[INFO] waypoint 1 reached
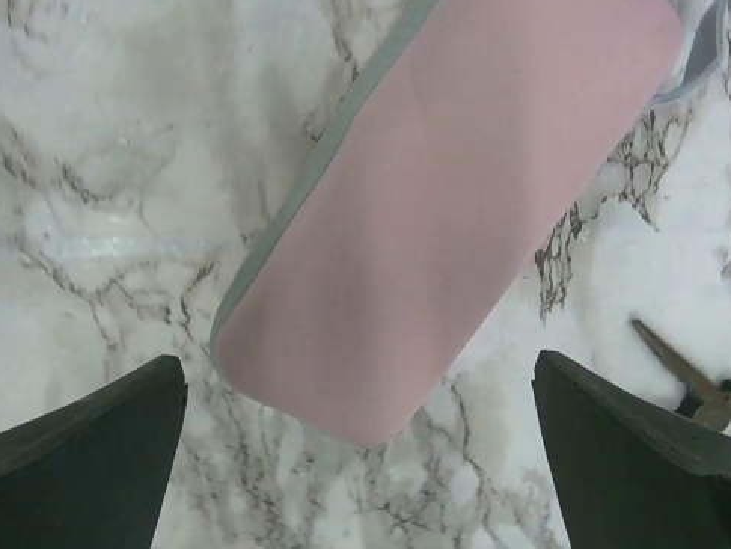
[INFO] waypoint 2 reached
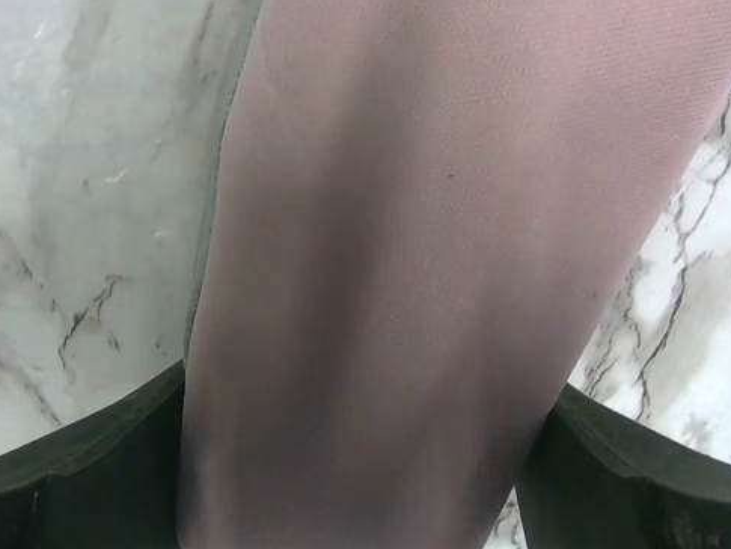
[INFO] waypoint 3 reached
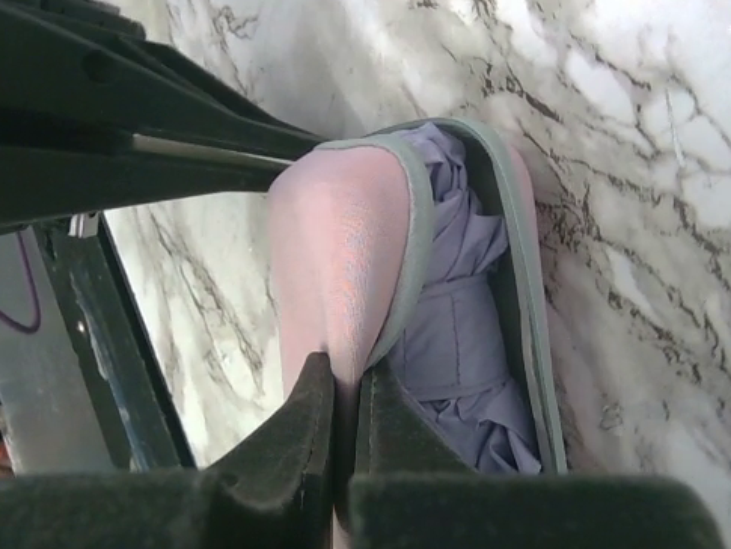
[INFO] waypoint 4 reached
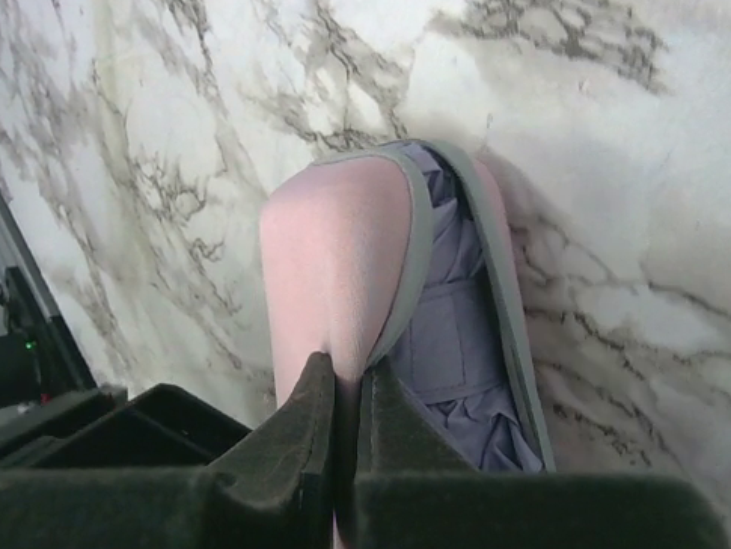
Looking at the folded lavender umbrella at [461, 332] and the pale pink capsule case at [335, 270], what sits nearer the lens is the pale pink capsule case.
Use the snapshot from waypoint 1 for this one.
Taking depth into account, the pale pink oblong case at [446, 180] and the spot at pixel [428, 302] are 0.04 m apart.
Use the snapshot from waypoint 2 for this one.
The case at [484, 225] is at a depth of 0.08 m.
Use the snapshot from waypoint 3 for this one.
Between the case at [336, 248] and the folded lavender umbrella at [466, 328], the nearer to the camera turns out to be the case.
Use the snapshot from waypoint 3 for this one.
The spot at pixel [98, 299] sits 0.45 m from the camera.
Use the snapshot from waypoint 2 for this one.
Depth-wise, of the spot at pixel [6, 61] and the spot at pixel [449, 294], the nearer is the spot at pixel [449, 294].
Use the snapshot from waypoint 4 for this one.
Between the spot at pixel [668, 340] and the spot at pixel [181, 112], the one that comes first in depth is the spot at pixel [668, 340].
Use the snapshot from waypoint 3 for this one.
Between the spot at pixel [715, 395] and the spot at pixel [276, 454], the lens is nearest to the spot at pixel [276, 454].
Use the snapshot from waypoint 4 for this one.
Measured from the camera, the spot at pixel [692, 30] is 0.13 m away.
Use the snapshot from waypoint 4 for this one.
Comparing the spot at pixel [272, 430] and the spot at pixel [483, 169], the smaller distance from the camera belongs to the spot at pixel [272, 430].
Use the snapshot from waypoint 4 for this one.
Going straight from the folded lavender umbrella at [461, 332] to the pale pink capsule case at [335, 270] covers 0.04 m.
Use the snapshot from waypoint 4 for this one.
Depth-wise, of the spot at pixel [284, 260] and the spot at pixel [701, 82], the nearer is the spot at pixel [701, 82].
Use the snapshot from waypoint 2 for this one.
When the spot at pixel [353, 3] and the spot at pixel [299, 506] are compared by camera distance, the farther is the spot at pixel [299, 506].
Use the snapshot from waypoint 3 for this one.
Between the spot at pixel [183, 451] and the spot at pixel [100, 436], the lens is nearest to the spot at pixel [183, 451].
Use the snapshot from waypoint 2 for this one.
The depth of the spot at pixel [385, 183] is 0.08 m.
